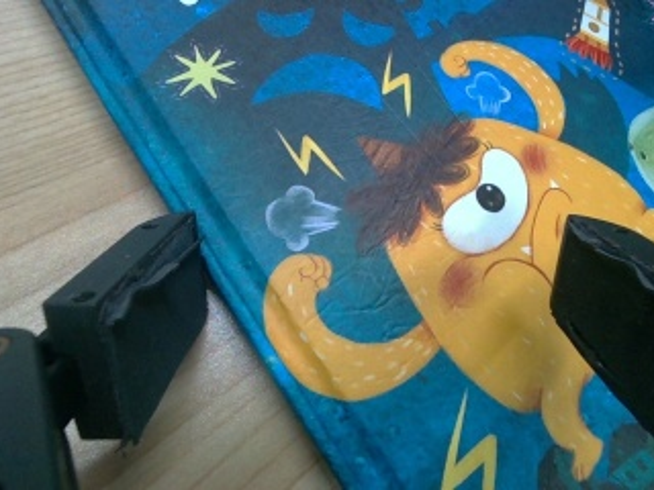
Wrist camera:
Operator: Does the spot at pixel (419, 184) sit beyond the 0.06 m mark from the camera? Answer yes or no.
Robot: Yes
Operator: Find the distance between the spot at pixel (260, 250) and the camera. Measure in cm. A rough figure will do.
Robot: 10 cm
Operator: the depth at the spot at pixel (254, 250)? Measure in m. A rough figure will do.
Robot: 0.10 m
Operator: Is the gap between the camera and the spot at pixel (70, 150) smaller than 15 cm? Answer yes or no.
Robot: Yes
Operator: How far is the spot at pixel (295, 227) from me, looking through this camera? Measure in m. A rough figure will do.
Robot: 0.10 m
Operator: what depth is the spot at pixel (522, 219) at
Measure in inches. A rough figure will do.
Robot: 4 in
